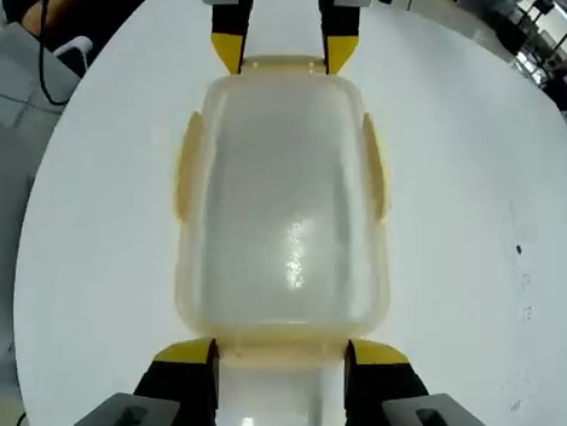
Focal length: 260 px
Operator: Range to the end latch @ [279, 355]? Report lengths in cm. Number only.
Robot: 10.4
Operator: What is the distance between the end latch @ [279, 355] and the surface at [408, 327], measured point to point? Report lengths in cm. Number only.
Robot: 13.4
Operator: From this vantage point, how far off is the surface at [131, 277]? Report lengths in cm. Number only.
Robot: 17.5
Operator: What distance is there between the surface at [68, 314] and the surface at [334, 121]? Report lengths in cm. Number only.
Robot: 29.5
